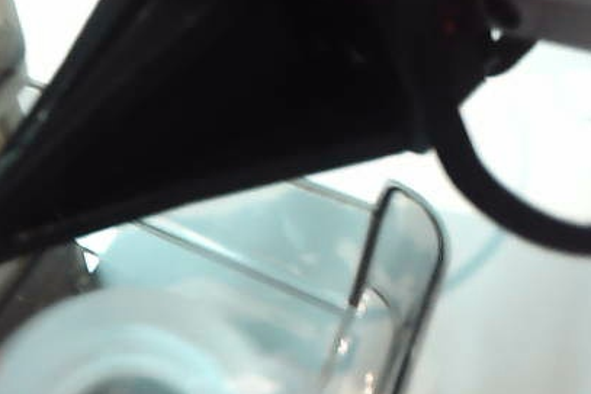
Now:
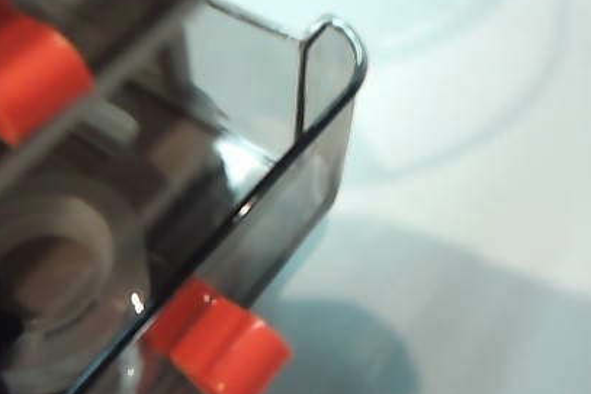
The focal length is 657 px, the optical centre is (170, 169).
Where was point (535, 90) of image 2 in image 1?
hidden
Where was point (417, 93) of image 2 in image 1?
hidden
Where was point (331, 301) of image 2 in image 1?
hidden
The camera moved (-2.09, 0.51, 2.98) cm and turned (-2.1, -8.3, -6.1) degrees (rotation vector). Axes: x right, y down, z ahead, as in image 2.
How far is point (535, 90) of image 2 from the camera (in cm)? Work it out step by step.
In image 1: hidden, so can't triangulate
Depth by eye ≈ 24.8 cm
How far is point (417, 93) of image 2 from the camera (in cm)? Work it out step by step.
In image 1: hidden, so can't triangulate
Depth by eye ≈ 25.4 cm
